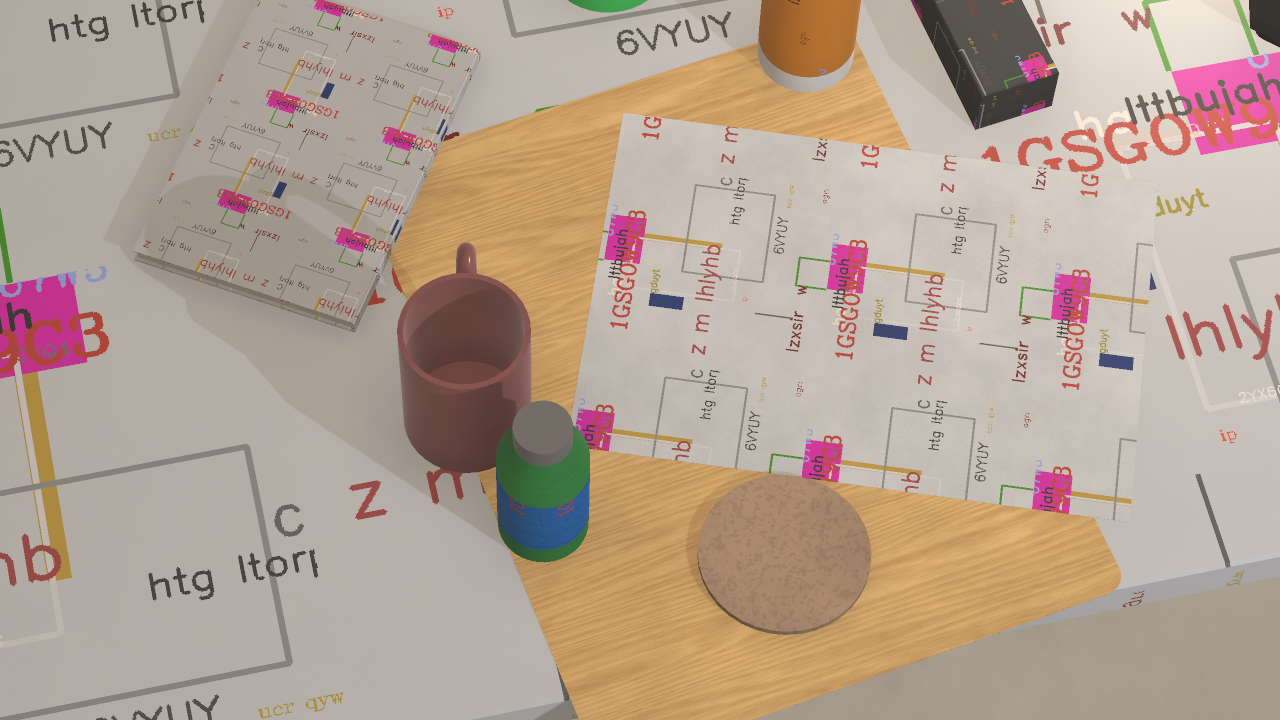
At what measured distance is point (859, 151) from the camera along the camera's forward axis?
78.09 inches

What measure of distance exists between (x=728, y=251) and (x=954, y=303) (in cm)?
12.5

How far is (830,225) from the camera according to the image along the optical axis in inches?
77.17

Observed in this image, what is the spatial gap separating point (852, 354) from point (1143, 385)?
156 mm

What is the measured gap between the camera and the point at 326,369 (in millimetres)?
1911

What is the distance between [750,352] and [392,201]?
21.2 centimetres

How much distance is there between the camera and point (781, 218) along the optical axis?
196.2 centimetres

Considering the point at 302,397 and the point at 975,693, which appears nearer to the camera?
the point at 302,397

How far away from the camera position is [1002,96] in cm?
197.1

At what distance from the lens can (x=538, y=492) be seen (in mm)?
1793

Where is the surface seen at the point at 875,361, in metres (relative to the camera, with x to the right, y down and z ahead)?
(0.126, 0.001, 1.920)

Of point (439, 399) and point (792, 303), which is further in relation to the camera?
point (792, 303)

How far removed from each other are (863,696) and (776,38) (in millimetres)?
683

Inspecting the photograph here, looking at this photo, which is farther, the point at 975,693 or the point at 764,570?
the point at 975,693

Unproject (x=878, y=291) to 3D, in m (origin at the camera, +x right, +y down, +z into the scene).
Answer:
(0.129, -0.037, 1.941)

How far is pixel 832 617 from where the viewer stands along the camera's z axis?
1843 millimetres

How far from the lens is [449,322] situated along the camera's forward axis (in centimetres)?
187.1

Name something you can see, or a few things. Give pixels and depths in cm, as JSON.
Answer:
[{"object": "book", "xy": [308, 158], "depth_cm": 196.2}, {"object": "bottle", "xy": [543, 483], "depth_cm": 179.0}]
